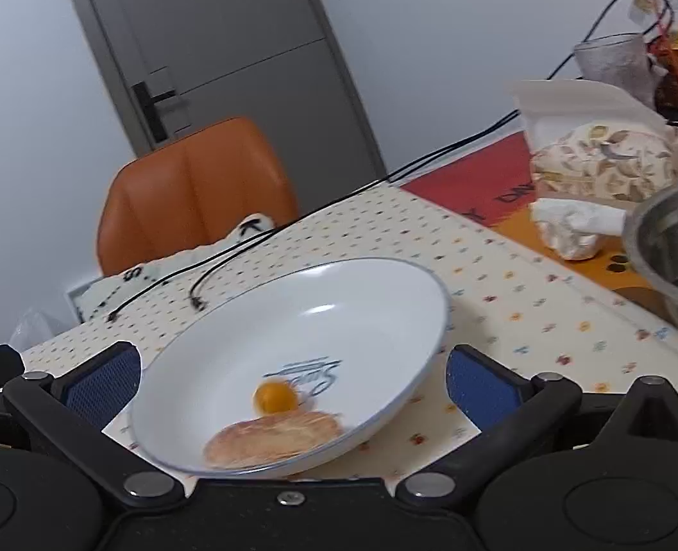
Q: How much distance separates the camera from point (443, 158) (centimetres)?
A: 64.8 centimetres
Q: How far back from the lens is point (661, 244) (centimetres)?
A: 23.2 centimetres
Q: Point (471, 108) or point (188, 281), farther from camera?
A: Point (471, 108)
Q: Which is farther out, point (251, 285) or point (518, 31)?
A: Point (518, 31)
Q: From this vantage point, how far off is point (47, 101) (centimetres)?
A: 144.4 centimetres
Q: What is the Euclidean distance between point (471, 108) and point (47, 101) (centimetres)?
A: 146.1 centimetres
